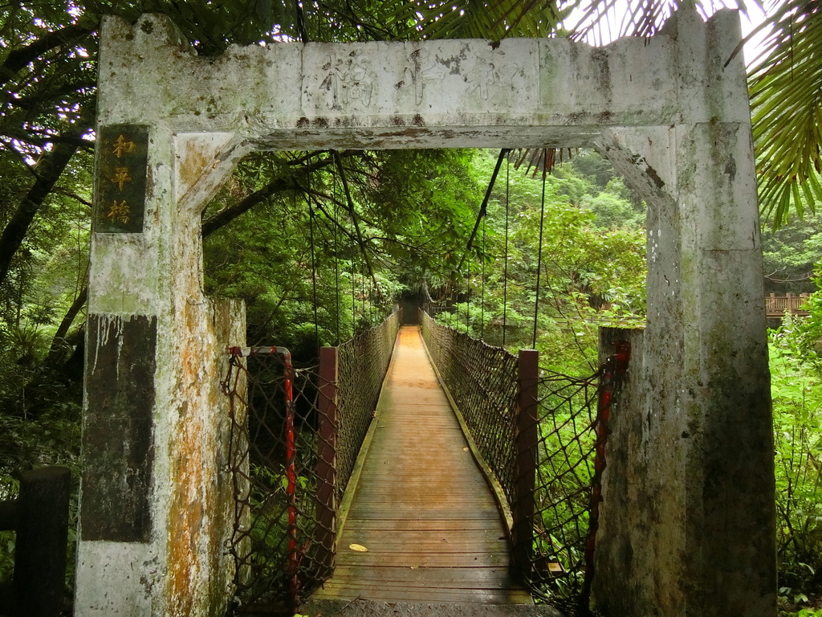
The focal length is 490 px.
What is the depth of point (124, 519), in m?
1.728
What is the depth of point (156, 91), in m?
1.806
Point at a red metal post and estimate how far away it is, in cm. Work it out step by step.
Pixel: (289, 476)
Endpoints: (286, 349), (295, 609)
Size in pixels = sqrt((295 - 286)^2 + (609 - 349)^2) = 260 px
Physical size: about 106.6 cm
Distance from the camera = focal length * physical size / size in pixels = 490 * 106.6 / 260 = 200.9 cm
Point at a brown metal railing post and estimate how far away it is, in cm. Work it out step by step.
Pixel: (327, 460)
Endpoints: (324, 578), (328, 347)
Size in pixels = sqrt((328 - 324)^2 + (578 - 347)^2) = 231 px
Physical size: about 109.0 cm
Distance from the camera = focal length * physical size / size in pixels = 490 * 109.0 / 231 = 231.2 cm
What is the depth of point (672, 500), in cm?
174.3
